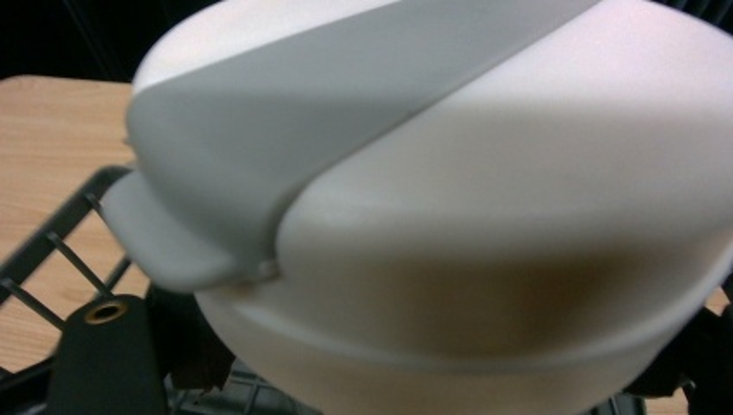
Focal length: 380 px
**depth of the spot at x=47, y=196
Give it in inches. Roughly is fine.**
11 inches.

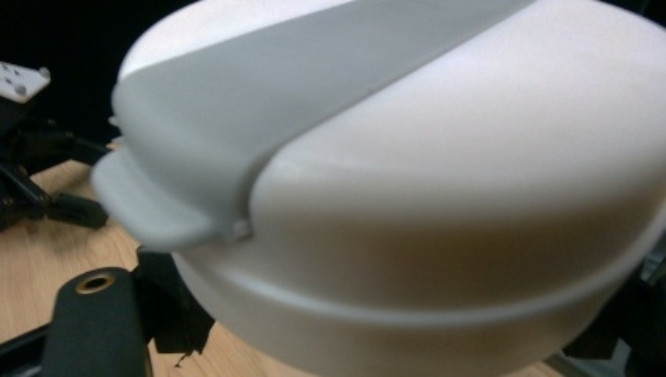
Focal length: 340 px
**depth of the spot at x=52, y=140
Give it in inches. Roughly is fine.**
12 inches.

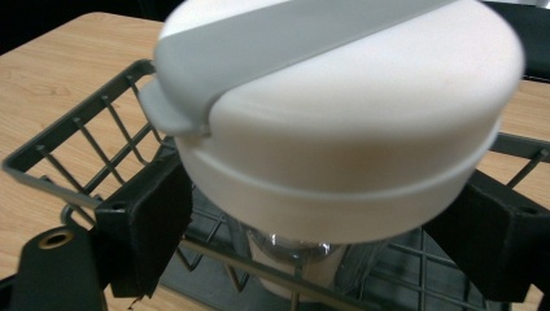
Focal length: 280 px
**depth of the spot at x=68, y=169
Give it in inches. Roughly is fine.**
10 inches.

